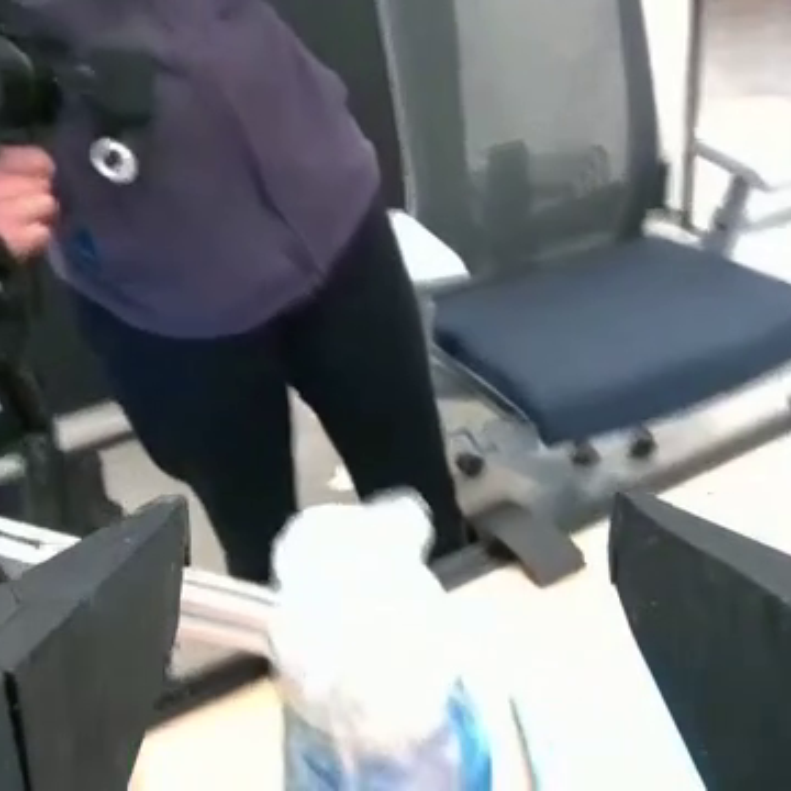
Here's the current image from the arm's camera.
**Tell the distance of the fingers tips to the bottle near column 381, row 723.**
29mm

